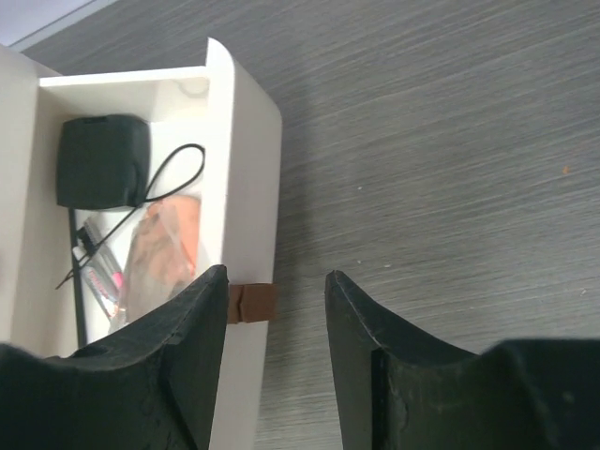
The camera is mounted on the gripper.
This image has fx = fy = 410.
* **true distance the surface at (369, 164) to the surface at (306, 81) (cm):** 9.3
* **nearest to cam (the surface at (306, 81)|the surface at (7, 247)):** surface at (7, 247)
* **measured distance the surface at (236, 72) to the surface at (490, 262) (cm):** 21.4
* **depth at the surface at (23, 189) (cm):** 22.9
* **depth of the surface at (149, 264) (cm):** 26.5
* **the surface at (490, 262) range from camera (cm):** 29.0
